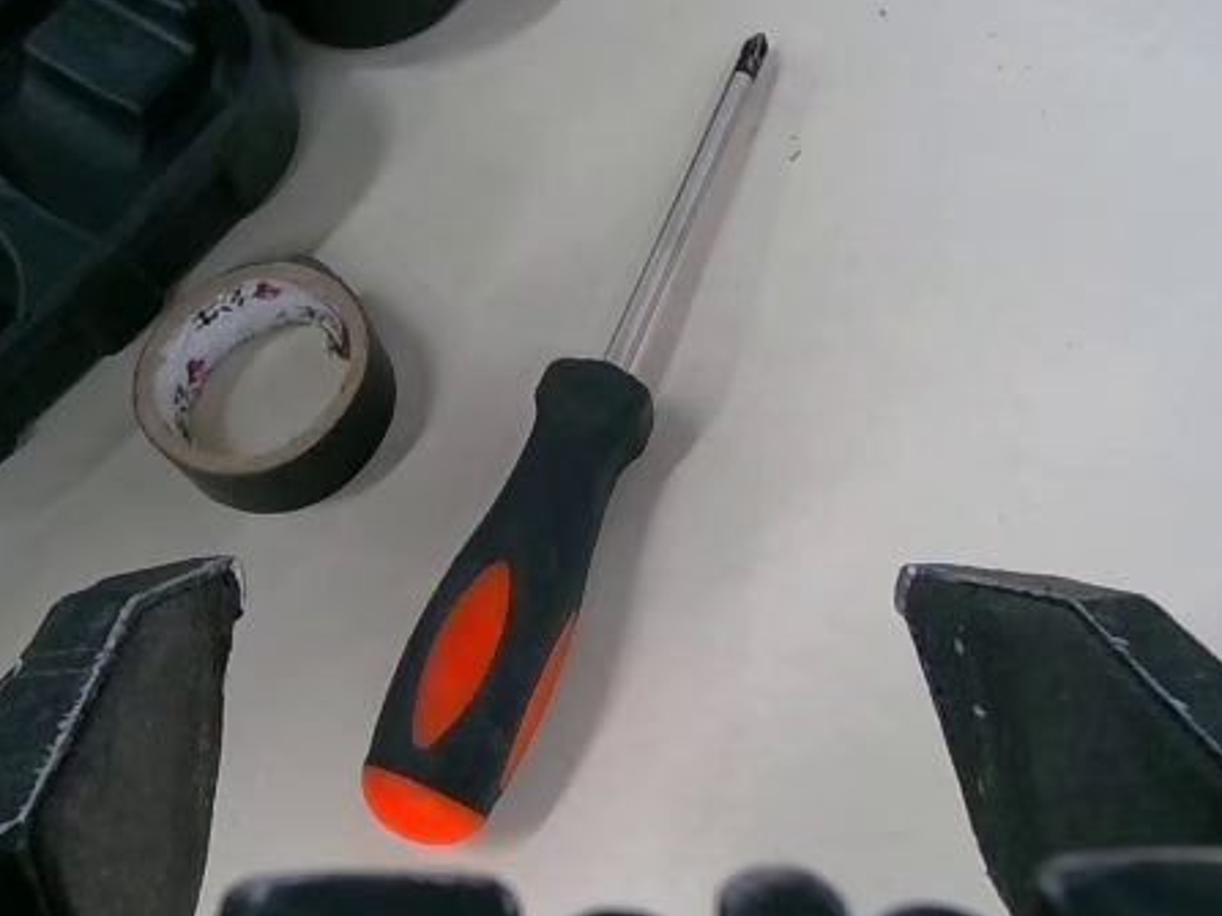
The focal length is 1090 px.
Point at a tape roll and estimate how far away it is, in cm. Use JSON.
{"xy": [263, 296], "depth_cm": 22.7}
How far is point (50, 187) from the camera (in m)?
0.247
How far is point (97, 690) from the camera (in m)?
0.069
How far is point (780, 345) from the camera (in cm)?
20.6
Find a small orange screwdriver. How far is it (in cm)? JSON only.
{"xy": [482, 663], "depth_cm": 18.1}
